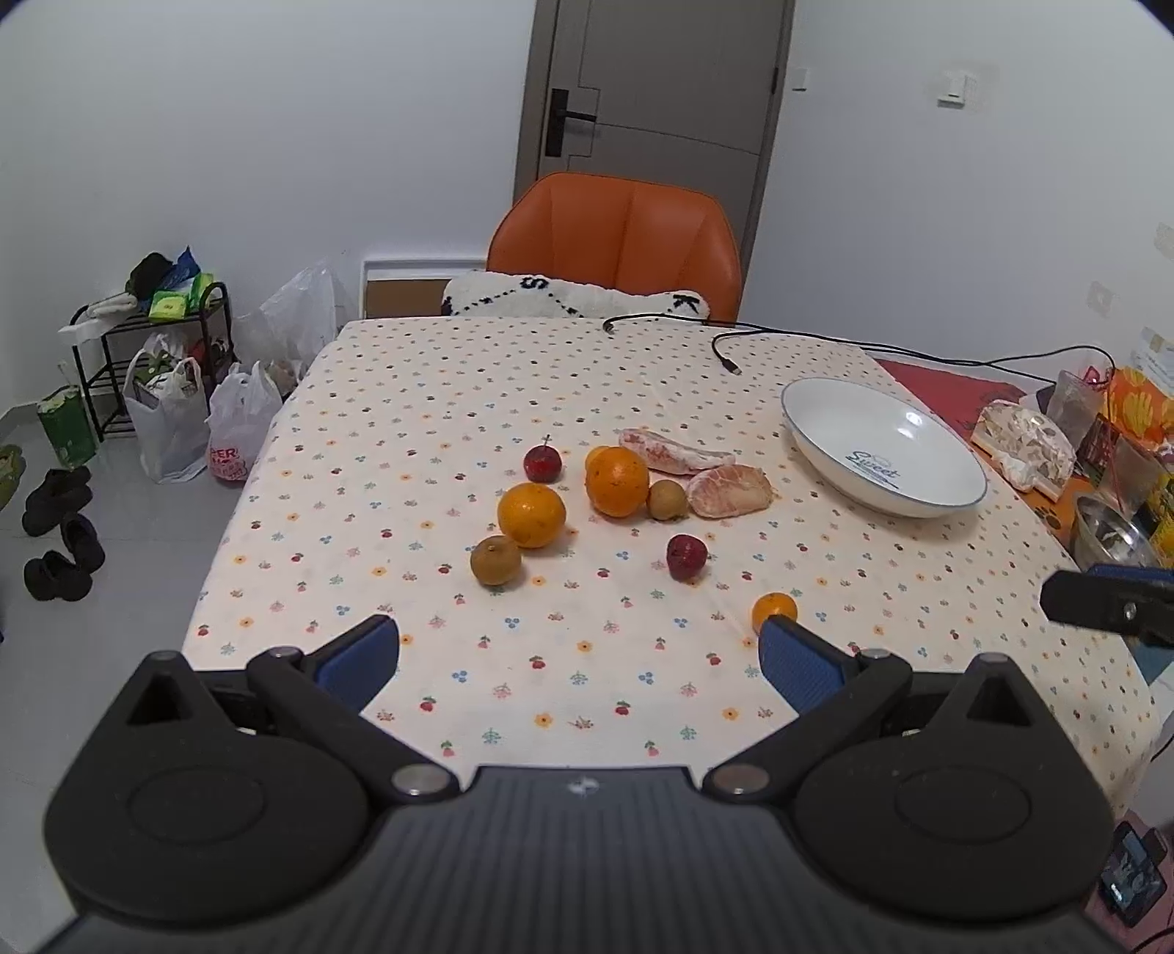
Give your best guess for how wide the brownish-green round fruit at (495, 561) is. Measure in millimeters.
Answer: ~27 millimeters
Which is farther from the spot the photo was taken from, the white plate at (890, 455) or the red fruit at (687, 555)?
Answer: The white plate
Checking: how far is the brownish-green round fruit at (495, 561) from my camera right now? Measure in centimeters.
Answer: ~27.9 centimeters
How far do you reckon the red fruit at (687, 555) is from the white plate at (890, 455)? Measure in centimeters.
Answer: ~28.9 centimeters
